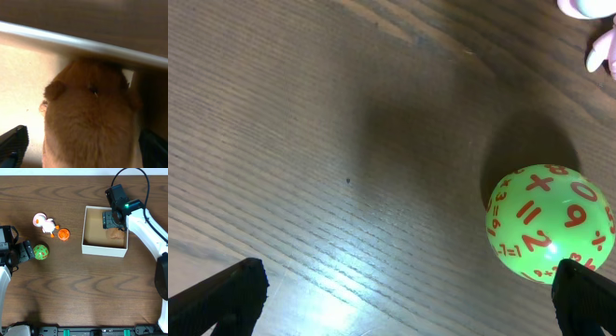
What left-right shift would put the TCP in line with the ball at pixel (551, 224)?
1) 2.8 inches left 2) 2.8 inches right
2
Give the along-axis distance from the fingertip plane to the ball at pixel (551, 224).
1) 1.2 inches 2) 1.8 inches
2
